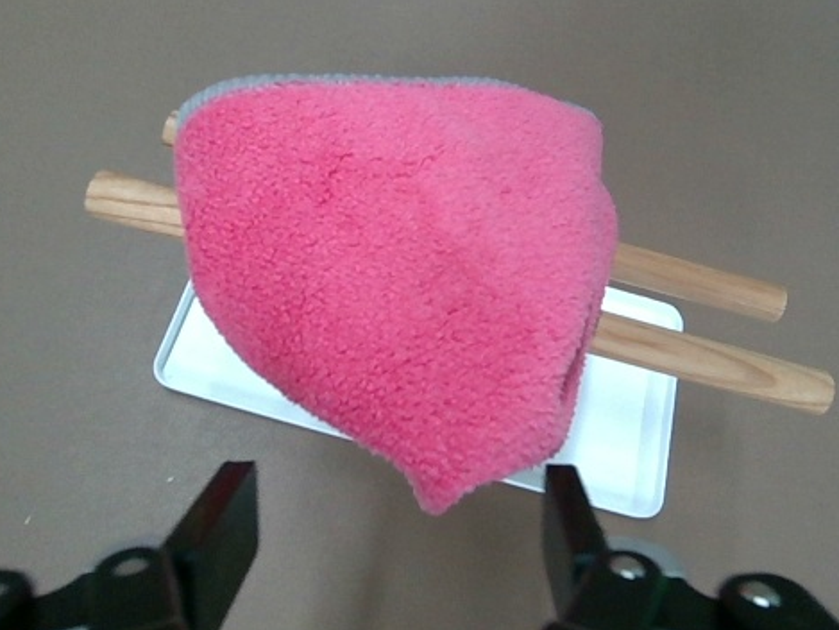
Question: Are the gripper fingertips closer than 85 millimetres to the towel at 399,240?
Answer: Yes

